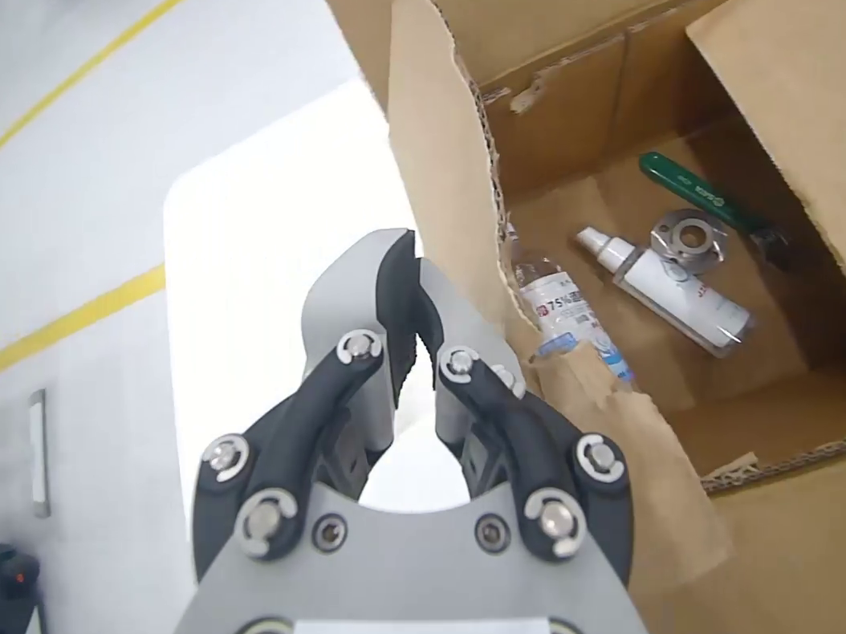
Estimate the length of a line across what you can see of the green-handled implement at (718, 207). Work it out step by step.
True span ≈ 13.7 cm
Edges: (645, 154), (788, 257)
Span in pixels = √((788 − 645)² + (257 − 154)²) = 176 px
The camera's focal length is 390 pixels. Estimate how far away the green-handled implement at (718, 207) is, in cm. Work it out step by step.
Depth = focal length × true span ÷ span in pixels = 390 × 13.7 ÷ 176 = 30.4 cm
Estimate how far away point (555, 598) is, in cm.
5.5
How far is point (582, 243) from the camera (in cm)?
33.0
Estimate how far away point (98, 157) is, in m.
1.712
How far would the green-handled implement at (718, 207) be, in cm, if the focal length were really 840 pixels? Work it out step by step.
Depth = focal length × true span ÷ span in pixels = 840 × 13.7 ÷ 176 = 65.4 cm
